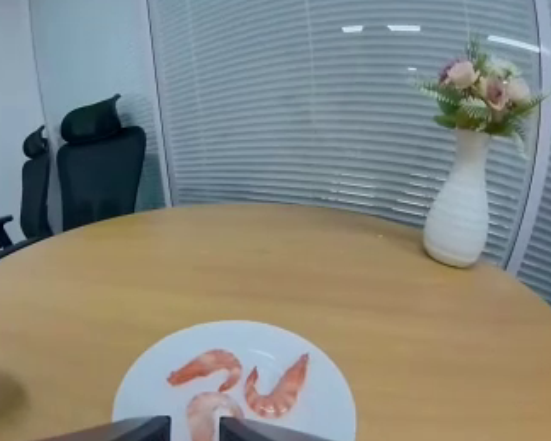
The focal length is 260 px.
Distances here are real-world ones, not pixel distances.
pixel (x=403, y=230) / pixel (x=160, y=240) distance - 0.480 meters.
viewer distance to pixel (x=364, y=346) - 0.202 meters.
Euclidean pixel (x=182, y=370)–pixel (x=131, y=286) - 0.158 meters.
